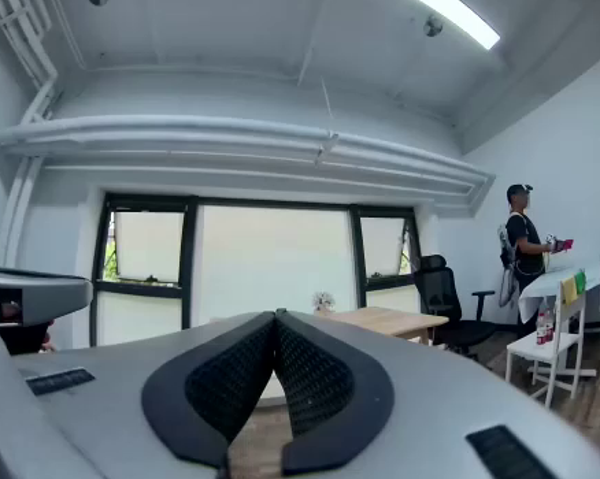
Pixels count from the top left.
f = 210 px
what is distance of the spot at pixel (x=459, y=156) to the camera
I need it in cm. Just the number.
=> 256.0
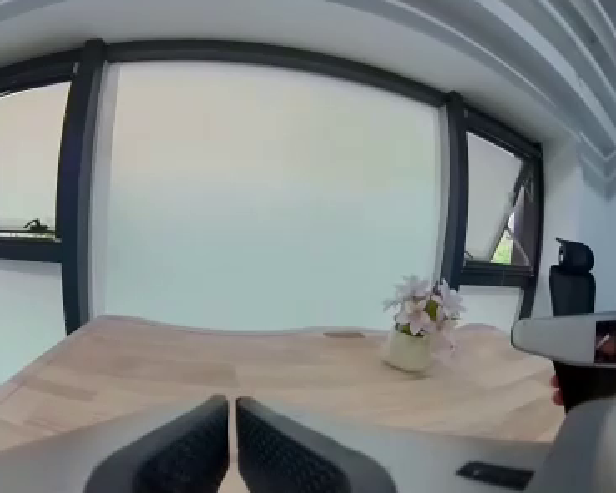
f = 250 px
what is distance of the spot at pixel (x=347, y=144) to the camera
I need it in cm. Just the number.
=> 106.4
